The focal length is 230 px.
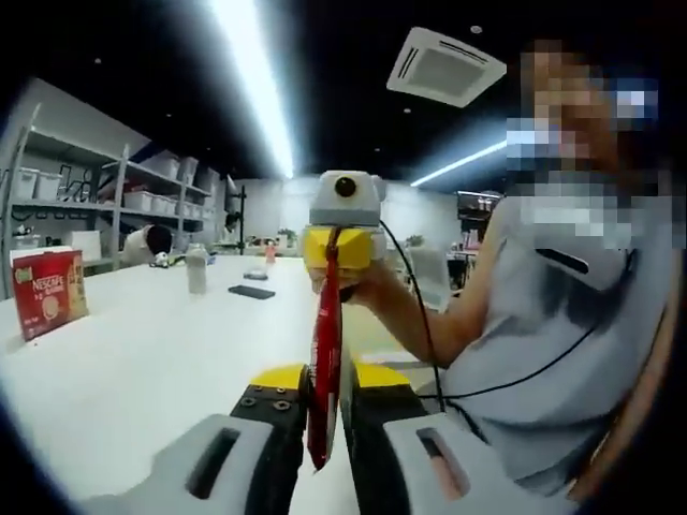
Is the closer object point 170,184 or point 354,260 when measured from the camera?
point 354,260

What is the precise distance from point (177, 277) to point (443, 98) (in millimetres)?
2687

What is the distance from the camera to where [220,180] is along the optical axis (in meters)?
4.60

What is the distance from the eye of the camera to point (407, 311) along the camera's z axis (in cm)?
31.0

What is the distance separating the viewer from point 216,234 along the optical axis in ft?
14.95

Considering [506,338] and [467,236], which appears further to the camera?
[467,236]

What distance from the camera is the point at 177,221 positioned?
3.00 metres

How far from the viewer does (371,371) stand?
0.09 m

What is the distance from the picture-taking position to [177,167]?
2733 millimetres

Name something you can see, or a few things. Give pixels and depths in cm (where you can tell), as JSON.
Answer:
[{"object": "phone", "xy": [250, 291], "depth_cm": 73.4}, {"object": "red Nescafe box", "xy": [48, 292]}, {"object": "red coffee pouch", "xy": [324, 354], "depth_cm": 9.8}, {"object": "bottle", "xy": [196, 269], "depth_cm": 65.5}, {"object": "white table", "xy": [129, 365]}]

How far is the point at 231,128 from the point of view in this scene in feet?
9.29

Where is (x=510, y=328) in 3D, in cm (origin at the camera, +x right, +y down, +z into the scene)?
(22.8, 9.0, 22.1)

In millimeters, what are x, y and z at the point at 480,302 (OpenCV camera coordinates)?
(232, 67, 306)

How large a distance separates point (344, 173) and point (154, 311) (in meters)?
0.57

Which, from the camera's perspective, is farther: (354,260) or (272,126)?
(272,126)

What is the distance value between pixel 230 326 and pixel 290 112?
302.8 cm

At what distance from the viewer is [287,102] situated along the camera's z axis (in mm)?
2314

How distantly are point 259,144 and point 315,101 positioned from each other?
168.1 centimetres
